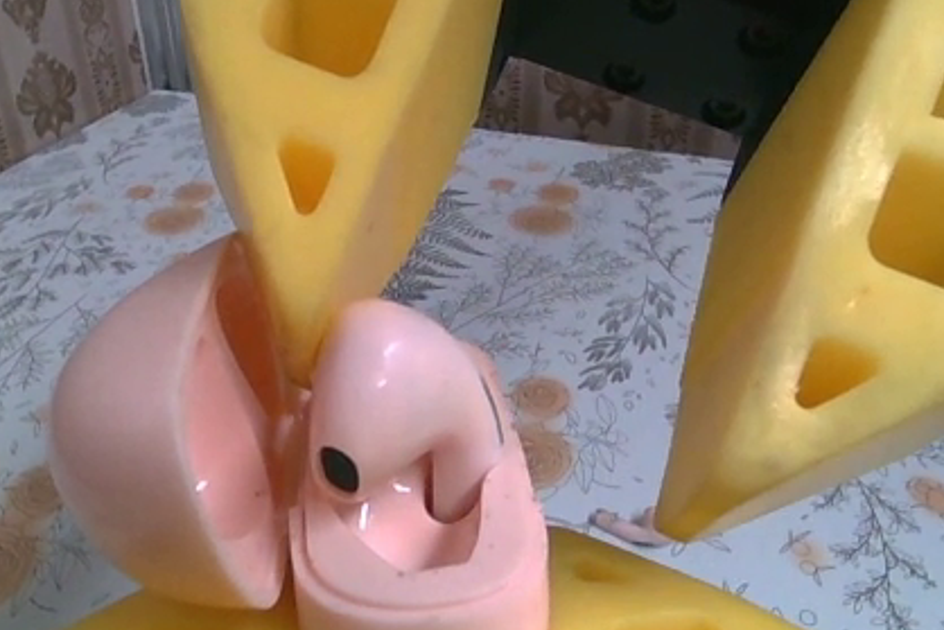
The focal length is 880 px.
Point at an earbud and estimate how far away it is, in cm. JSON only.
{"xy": [405, 409], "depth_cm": 6.8}
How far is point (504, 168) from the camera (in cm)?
63.3
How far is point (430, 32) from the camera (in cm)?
7.5
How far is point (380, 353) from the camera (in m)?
0.068
